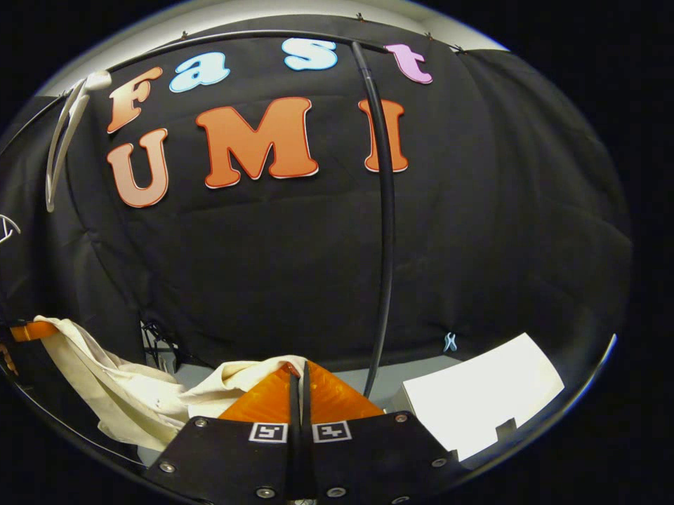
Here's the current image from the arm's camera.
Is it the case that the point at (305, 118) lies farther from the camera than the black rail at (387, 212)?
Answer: Yes
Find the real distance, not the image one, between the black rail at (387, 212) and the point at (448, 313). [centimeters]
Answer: 94.7 cm
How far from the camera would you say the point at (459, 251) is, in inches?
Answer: 34.7 in
